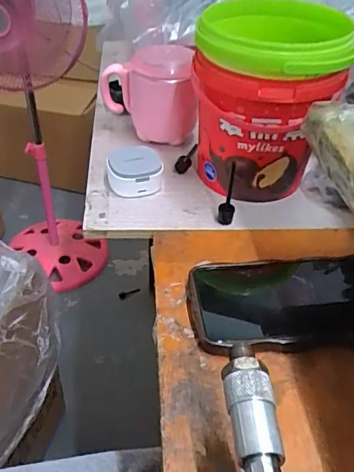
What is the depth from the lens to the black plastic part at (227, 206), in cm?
42.8
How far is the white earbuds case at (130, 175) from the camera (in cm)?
48.2
